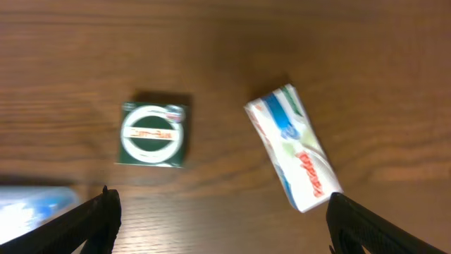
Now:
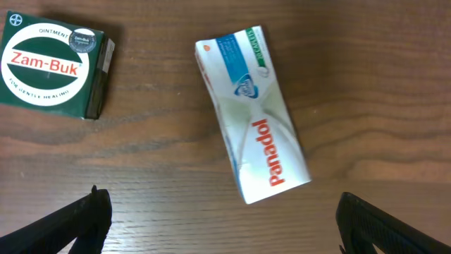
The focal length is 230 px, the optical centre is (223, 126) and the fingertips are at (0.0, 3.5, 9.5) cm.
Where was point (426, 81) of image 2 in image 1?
[418, 102]
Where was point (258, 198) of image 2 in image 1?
[307, 206]
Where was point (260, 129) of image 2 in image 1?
[302, 158]
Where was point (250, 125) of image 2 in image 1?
[295, 156]
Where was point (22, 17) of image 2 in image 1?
[133, 104]
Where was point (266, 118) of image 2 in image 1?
[305, 150]
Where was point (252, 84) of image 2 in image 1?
[293, 128]
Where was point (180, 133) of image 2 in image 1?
[241, 166]
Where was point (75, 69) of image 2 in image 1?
[171, 134]
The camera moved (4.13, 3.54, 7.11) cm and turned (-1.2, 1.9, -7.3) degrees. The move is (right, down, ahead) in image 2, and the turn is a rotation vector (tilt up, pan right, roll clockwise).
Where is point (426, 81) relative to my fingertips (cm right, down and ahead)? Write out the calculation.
Same point in image 1: (418, 102)
Lens distortion: small
Without the rotation = (418, 102) rotated by (1.2, -1.9, 7.3) degrees = (407, 122)
Shift in y = 122 − 81 = 41 px
Pixels from centre = 122 − 126 = -4 px
Depth = (focal length × move down − pixels from centre × move ahead) / shift = (230 × 3.54 − (-4) × 7.11) / 41 = (814.2 − (-28.44)) / 41 = 842.64 / 41 = 20.6 cm
Right of the camera ≈ 18.5 cm
Down from the camera ≈ -4.0 cm
Offset = (right, down, depth) − fingertips = (18.5, -4.0, 20.6) − (0.0, 3.5, 9.5) = (18.5, -7.5, 11.1) cm
Would closing now pinch that exact spot? no
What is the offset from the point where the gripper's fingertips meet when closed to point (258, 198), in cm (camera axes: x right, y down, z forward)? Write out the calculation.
Same point in image 1: (307, 206)
Lens distortion: small
Without the rotation = (307, 206) rotated by (1.2, -1.9, 7.3) degrees = (288, 209)
Shift in x = 288 − 258 = 30 px
Pixels from centre = 288 − 223 = 65 px
Depth = (focal length × move right − pixels from centre × move ahead) / shift = (230 × 4.13 − 65 × 7.11) / 30 = (949.9 − 462.15) / 30 = 487.75 / 30 = 16.3 cm
Right of the camera = (x − centre x) × depth / focal length = (258 − 223) × 16.3 / 230 = 2.5 cm
Down from the camera = (y − centre y) × depth / focal length = (198 − 126) × 16.3 / 230 = 5.1 cm
Offset = (right, down, depth) − fingertips = (2.5, 5.1, 16.3) − (0.0, 3.5, 9.5) = (2.5, 1.6, 6.8) cm
Would closing now pinch that exact spot? no
